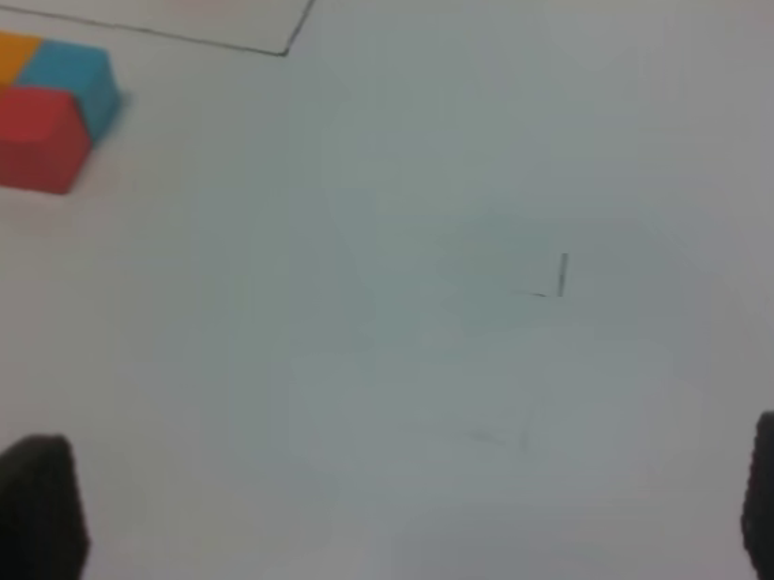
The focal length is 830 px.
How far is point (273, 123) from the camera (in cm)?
52.0
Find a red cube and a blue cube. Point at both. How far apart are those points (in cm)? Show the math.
Red cube: pixel (32, 140), depth ≈ 44.7 cm
Blue cube: pixel (74, 68), depth ≈ 48.1 cm
Offset in the image plane ≈ 4.7 cm
Depth offset = 48.1 - 44.7 = 3.4 cm
Straight-line distance = √(offset in the image plane² + depth offset²) = √(4.7² + 3.4²) = 5.8 cm
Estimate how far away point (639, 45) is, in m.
0.579
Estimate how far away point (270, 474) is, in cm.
37.7
